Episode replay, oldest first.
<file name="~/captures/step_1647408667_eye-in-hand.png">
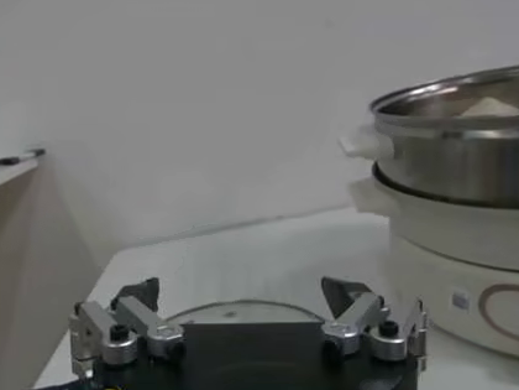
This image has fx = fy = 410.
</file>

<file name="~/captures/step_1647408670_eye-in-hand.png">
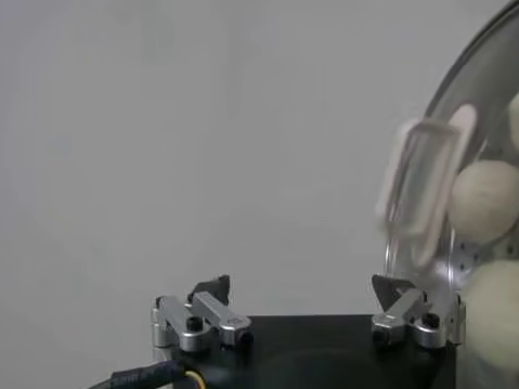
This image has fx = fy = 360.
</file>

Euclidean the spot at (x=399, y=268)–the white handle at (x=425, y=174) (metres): 0.10
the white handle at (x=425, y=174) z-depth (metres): 0.36
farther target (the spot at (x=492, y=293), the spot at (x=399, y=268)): spot at (x=399, y=268)
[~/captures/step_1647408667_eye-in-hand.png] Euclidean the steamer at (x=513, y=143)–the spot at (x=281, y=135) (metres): 0.45
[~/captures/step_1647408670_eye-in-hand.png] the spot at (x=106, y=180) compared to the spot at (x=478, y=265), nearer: spot at (x=478, y=265)
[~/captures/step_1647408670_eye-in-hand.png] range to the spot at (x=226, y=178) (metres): 0.58
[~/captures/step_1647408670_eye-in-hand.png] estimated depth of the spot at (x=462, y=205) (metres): 0.31
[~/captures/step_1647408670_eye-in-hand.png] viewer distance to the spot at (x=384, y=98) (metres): 0.56
